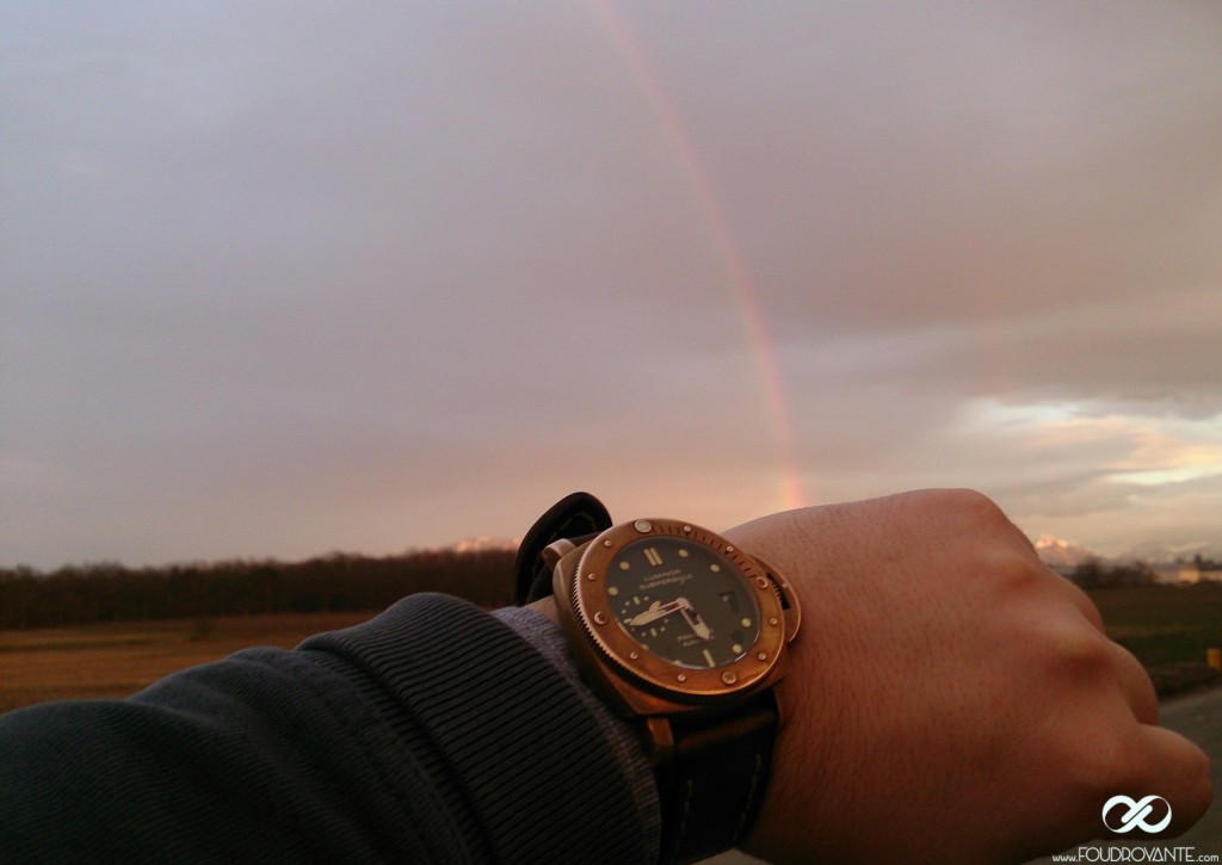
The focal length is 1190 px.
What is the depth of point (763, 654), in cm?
23.1
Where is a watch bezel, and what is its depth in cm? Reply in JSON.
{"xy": [650, 662], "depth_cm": 22.2}
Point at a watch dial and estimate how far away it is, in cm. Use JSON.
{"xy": [683, 601], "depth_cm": 24.4}
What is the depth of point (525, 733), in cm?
19.7
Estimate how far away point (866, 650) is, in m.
0.24
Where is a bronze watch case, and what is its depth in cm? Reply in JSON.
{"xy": [645, 666], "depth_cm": 22.0}
